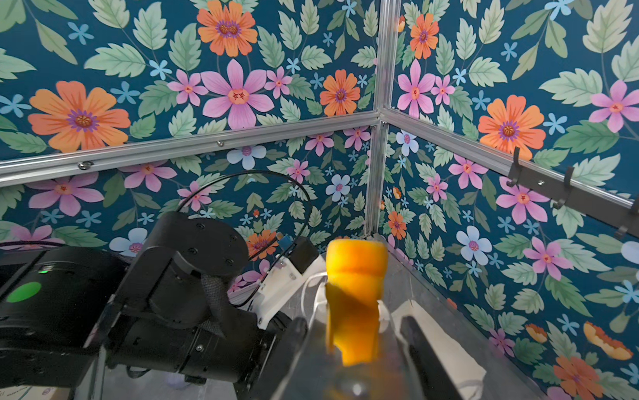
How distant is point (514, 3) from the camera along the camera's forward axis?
378mm

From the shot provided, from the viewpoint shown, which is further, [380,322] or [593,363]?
[593,363]

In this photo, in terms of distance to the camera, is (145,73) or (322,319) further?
(145,73)

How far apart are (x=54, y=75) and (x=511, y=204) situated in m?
0.798

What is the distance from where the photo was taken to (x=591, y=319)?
0.411 metres

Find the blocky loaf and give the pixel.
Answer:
(355, 298)

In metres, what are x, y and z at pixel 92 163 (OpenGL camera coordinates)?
(-0.373, 0.059, -0.473)

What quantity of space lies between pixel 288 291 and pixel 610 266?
1.626 ft

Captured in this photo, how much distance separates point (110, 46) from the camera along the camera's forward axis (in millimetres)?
433

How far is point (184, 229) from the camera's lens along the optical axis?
0.211m

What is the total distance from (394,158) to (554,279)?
1.439 ft

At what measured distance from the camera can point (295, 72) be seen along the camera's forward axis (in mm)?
575

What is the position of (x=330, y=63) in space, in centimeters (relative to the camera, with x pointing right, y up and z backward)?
(3.0, 30.4, -60.2)

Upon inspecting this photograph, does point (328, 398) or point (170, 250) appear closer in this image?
point (328, 398)

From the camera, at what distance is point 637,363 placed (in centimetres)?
37.0

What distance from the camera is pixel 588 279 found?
0.400m

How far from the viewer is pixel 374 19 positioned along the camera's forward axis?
1.987 feet

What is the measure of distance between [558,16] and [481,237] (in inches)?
15.78
